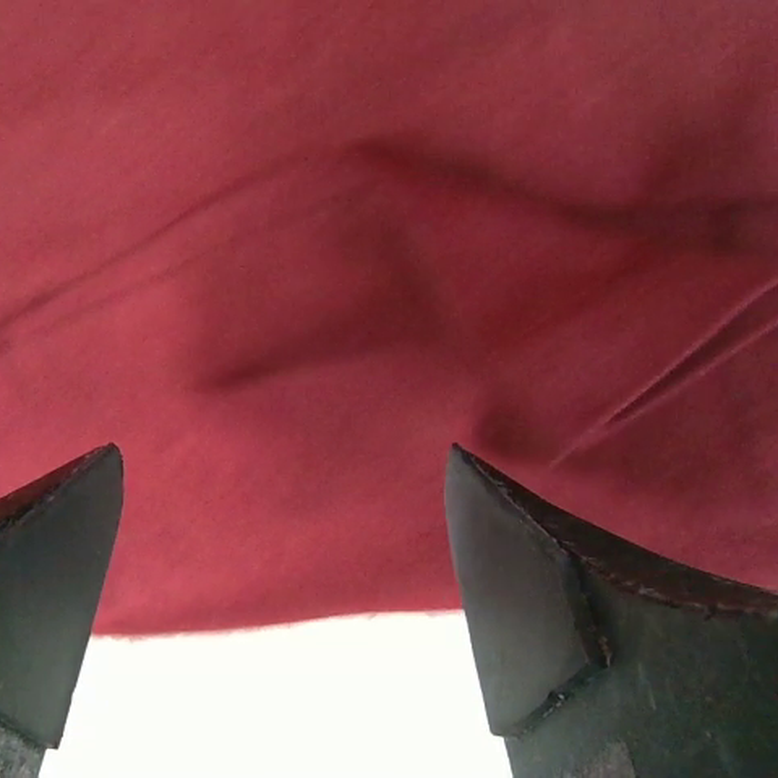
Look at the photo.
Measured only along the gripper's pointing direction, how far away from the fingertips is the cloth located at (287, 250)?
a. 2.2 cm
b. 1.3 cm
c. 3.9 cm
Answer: c
